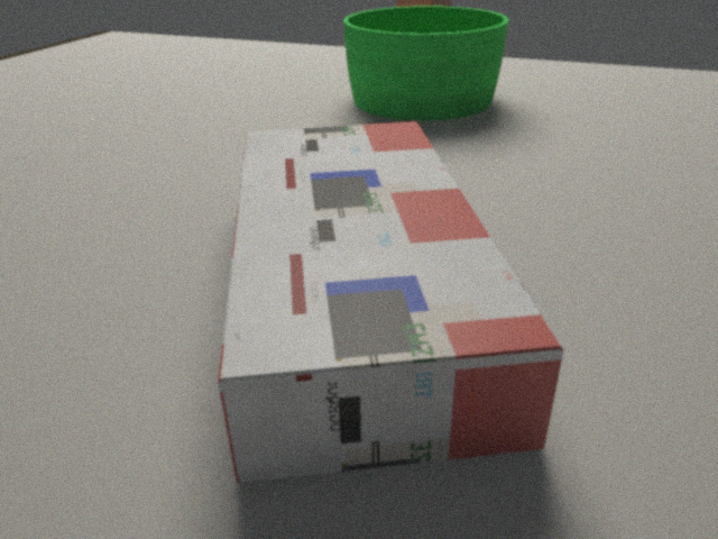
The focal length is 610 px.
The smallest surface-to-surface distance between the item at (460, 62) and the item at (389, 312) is 0.125 m.
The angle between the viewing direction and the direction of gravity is 59°.
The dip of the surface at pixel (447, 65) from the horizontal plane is 87°.
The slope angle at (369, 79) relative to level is 84°.
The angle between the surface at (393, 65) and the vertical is 3°.
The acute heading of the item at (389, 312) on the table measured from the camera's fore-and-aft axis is 6°.
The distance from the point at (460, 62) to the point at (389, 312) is 0.320 m.
